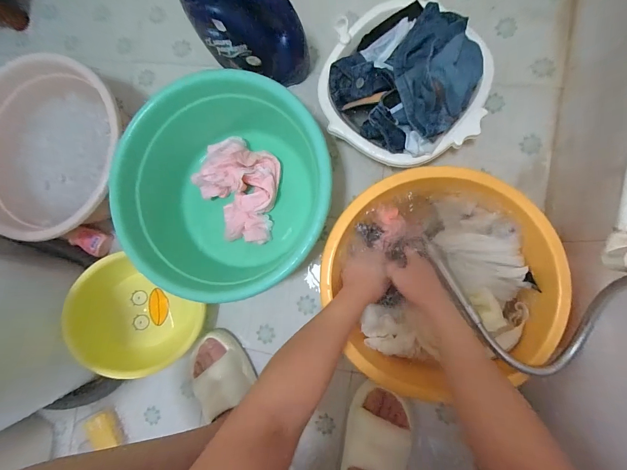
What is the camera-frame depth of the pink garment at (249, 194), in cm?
61.4
